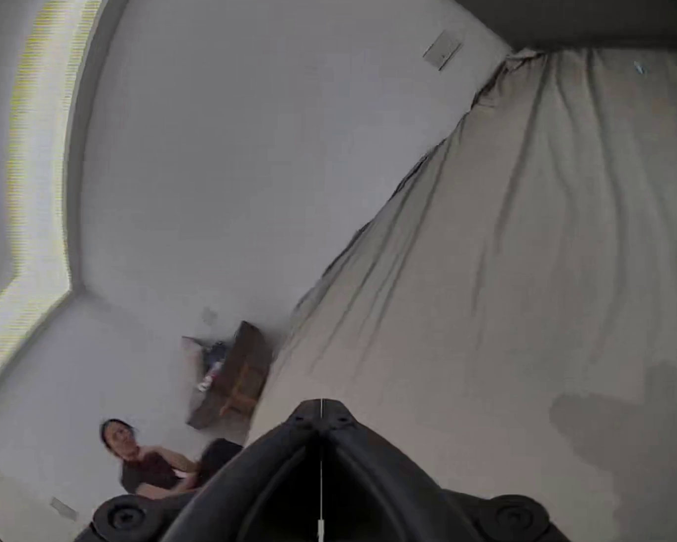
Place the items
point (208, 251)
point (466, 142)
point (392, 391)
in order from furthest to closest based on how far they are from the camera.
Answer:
point (208, 251) > point (466, 142) > point (392, 391)

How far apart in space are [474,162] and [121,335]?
2916 mm

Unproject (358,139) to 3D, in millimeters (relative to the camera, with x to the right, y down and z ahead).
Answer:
(98, -609, 1217)

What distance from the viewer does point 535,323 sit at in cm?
35.5

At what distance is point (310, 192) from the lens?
138.9cm

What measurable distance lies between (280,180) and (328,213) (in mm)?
304

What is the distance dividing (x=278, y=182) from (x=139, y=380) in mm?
2108

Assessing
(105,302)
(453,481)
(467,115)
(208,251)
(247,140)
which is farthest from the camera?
(105,302)

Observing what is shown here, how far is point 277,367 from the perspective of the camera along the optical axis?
4.598 ft

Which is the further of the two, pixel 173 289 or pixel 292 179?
pixel 173 289

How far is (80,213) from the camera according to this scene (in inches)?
61.29

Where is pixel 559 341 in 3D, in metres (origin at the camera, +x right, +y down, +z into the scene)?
(0.306, 0.090, 0.302)

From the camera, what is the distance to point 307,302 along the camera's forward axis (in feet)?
5.292

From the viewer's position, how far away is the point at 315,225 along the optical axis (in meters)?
1.490

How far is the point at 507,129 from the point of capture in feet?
2.259

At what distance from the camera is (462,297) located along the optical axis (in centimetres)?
53.7

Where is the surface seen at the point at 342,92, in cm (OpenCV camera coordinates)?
(2.7, -79.8, 109.8)

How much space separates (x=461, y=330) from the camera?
0.488 metres

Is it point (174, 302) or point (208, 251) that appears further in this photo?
point (174, 302)

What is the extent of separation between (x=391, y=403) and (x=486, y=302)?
27.6cm

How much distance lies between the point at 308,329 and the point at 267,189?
2.451 ft

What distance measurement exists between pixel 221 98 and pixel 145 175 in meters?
0.693
